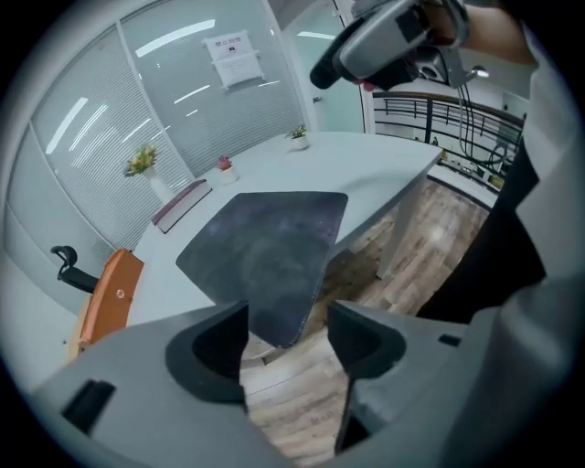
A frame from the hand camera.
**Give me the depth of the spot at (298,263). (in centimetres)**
13.9

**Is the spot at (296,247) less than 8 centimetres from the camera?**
No

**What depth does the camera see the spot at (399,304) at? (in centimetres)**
60.4

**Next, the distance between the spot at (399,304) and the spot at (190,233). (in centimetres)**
98.3

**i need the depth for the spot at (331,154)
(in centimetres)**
33.0

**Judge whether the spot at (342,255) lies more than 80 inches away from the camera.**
No

